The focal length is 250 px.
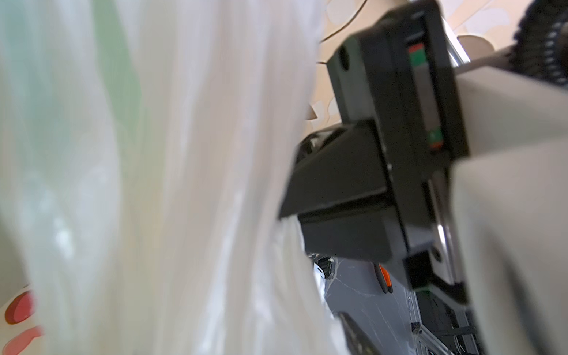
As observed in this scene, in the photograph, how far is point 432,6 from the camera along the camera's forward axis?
0.298 feet

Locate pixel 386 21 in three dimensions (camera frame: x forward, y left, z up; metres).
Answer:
(0.089, -0.034, 0.049)

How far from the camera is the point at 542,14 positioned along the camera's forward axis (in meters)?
0.083

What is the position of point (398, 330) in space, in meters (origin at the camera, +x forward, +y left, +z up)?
(0.675, -0.296, -0.380)

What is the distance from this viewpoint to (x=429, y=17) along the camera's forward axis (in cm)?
9.1

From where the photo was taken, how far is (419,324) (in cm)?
74.8

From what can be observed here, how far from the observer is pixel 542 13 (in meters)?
0.083

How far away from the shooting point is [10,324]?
0.190m

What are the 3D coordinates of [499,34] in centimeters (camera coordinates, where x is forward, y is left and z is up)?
(56.5, -43.5, 27.3)

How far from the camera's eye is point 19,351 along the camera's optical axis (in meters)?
0.187

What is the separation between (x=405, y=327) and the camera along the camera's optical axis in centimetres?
71.2

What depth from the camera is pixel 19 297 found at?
0.660ft
